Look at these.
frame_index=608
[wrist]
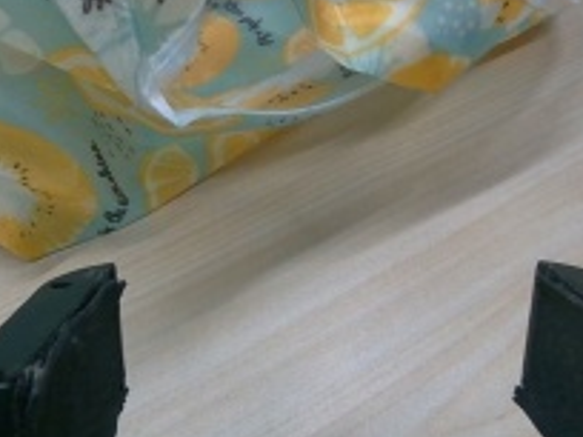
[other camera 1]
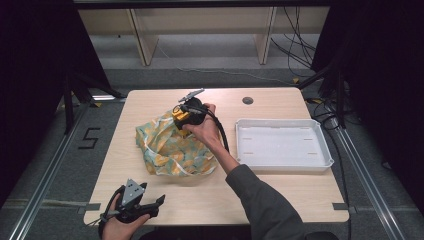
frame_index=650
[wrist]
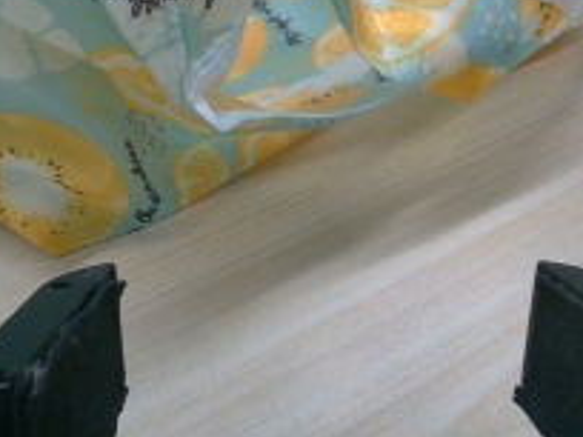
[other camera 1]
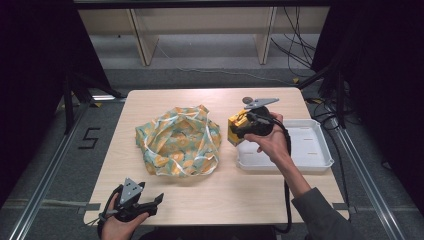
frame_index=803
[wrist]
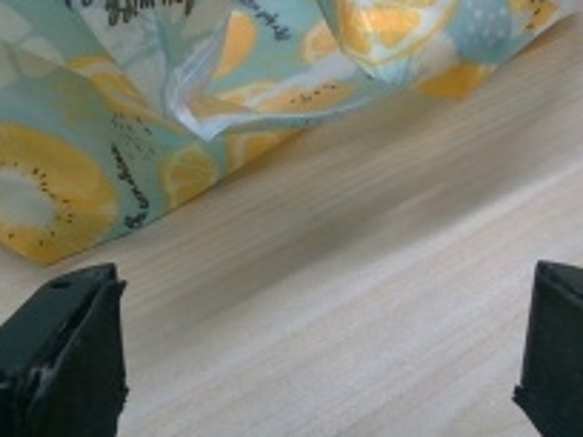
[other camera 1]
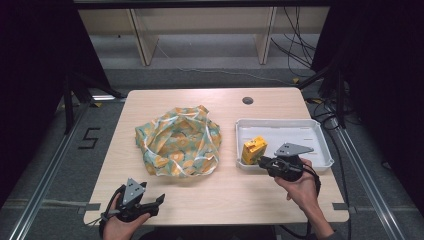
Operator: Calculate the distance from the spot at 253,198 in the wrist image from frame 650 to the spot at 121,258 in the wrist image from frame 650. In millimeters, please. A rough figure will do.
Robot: 43mm
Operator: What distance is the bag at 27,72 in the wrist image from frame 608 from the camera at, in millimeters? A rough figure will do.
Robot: 137mm
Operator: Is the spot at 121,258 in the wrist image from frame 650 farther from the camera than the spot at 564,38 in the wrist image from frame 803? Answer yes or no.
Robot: no
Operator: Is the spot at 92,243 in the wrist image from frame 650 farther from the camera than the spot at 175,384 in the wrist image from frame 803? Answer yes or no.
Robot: yes
